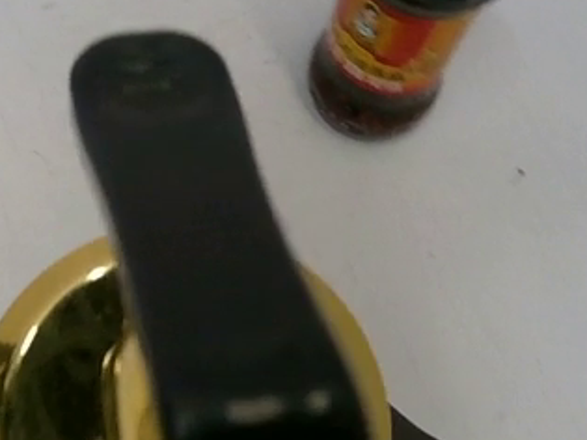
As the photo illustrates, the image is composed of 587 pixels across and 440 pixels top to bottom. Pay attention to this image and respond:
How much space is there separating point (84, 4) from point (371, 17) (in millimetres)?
166

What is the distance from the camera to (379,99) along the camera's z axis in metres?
0.350

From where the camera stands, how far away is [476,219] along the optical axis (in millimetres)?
375

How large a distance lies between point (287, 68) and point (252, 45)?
0.023m

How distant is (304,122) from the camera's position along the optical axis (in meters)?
0.382

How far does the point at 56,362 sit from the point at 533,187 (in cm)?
33.8

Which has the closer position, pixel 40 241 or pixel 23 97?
pixel 40 241

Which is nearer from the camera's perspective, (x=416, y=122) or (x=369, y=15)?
(x=369, y=15)

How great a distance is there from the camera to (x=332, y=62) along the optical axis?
1.151ft

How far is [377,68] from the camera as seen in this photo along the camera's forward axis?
33.2 centimetres

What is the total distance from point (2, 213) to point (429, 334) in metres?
0.209

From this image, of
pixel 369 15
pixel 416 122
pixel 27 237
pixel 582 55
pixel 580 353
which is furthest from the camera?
pixel 582 55

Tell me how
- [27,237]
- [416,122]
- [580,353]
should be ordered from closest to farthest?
[27,237] → [580,353] → [416,122]

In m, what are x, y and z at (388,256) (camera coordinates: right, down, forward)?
(0.045, 0.018, 0.359)

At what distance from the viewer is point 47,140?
1.163 feet

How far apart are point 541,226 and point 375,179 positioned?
86 millimetres

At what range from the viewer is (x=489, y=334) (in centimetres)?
35.1

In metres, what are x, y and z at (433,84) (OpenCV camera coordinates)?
(0.063, -0.061, 0.352)

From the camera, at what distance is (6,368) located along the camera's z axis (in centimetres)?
8.7

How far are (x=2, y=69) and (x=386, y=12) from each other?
7.67 inches

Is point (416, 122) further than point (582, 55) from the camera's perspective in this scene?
No

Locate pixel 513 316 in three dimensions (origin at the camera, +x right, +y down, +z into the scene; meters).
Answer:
(0.104, 0.046, 0.357)

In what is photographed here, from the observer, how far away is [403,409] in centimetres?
32.9
